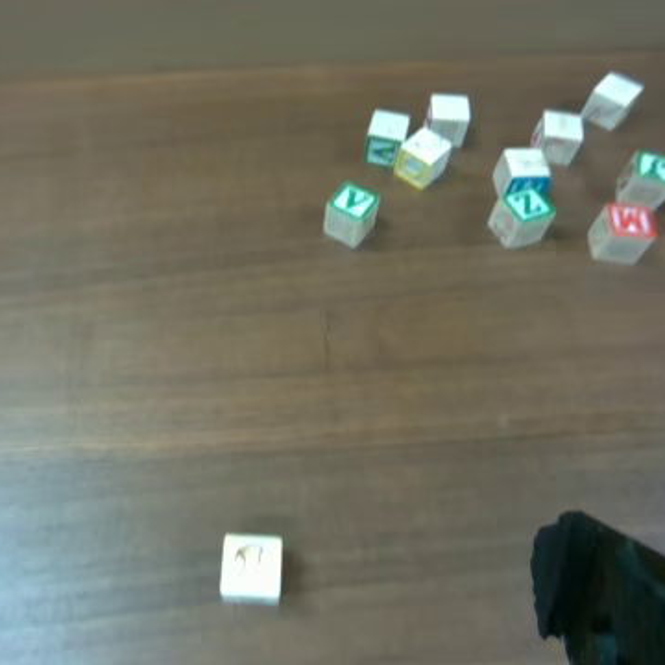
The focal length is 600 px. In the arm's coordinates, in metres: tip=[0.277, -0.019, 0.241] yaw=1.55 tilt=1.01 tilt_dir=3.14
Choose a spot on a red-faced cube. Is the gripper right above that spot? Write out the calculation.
Red-faced cube: at (623, 233)
Where the gripper would land: (268, 656)
Offset right in the picture ≈ 0.250 m
Offset up in the picture ≈ 0.262 m
Picture right, in the arm's axes = (cos(yaw), sin(yaw)) = (cos(1.55), sin(1.55)) = (0.021, 1.000)
Picture up, in the arm's axes = (-sin(yaw), cos(yaw)) = (-1.000, 0.021)
Move = offset right × picture right + offset up × picture up = 0.250 × (0.021, 1.000) + 0.262 × (-1.000, 0.021) = (-0.257, 0.256) m
Goal = tip + move = (0.277, -0.019) + (-0.257, 0.256) = (0.020, 0.237) m
Length of the move = √((-0.257)² + 0.256²) = 0.363 m
Lined up (within 0.02 m)? 0.363 ≥ 0.02, so no
